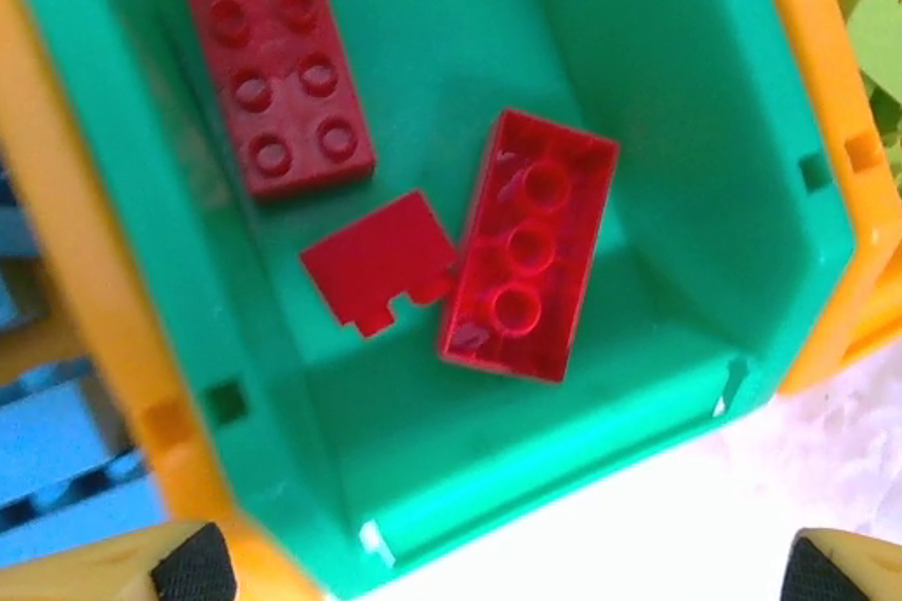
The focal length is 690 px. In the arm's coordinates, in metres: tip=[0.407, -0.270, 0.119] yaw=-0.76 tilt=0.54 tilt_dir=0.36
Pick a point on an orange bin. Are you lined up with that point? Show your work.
Orange bin: at (42, 146)
Where the gripper would land: (438, 473)
Gap right in the picture ~ -0.066 m
Gap up in the picture ~ 0.058 m
Picture right, in the arm's axes = (cos(yaw), sin(yaw)) = (cos(-0.76), sin(-0.76)) = (0.725, -0.689)
Picture up, in the arm's axes = (-sin(yaw), cos(yaw)) = (0.689, 0.725)
Move = gap right * picture right + gap up * picture up = -0.066 * (0.725, -0.689) + 0.058 * (0.689, 0.725) = (-0.008, 0.088) m
Goal = tip + move = (0.407, -0.270) + (-0.008, 0.088) = (0.399, -0.182) m
Length of the move = sqrt((-0.008)**2 + 0.088**2) = 0.088 m
Lined up (within 0.02 m)? 0.088 >= 0.02, so no
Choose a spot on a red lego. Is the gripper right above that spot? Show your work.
Red lego: at (296, 129)
Where the gripper would land: (438, 473)
Gap right in the picture ~ -0.032 m
Gap up in the picture ~ 0.079 m
Picture right, in the arm's axes = (cos(yaw), sin(yaw)) = (cos(-0.76), sin(-0.76)) = (0.725, -0.689)
Picture up, in the arm's axes = (-sin(yaw), cos(yaw)) = (0.689, 0.725)
Move = gap right * picture right + gap up * picture up = -0.032 * (0.725, -0.689) + 0.079 * (0.689, 0.725) = (0.031, 0.079) m
Goal = tip + move = (0.407, -0.270) + (0.031, 0.079) = (0.438, -0.191) m
Length of the move = sqrt(0.031**2 + 0.079**2) = 0.085 m
Lined up (within 0.02 m)? 0.085 >= 0.02, so no
